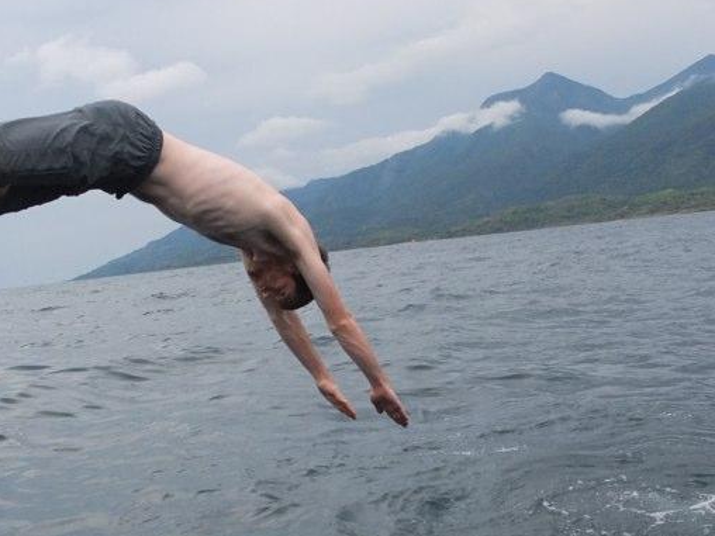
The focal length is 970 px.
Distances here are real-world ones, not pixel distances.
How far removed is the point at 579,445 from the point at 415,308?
80.4 ft

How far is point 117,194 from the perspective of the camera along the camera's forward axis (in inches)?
259

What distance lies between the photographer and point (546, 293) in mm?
39366

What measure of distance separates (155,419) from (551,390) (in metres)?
6.86

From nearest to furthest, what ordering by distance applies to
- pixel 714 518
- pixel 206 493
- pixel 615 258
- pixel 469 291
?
1. pixel 714 518
2. pixel 206 493
3. pixel 469 291
4. pixel 615 258

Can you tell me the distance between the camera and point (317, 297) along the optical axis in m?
6.81

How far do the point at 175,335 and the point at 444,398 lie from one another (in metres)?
19.5

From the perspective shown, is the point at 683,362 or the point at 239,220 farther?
the point at 683,362

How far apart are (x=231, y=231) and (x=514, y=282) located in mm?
43443

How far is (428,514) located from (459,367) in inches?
393

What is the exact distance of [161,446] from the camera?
14313 mm

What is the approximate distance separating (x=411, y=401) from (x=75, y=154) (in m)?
11.2

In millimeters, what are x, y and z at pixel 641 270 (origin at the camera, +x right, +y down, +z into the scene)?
(13750, 193, 48240)

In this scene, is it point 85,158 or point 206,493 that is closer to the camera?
point 85,158

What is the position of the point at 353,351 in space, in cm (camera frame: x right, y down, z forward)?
(-3, 60, 694)

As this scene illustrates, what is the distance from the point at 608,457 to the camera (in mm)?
11954

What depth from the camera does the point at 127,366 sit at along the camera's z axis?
25.1m

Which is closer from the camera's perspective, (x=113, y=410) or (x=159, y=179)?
(x=159, y=179)

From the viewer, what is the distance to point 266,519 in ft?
33.7

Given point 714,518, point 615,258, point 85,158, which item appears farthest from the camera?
point 615,258

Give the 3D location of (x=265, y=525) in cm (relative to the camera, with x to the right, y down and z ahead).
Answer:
(-98, 274, 1010)

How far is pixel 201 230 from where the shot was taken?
6.83 meters

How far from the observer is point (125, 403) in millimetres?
18755
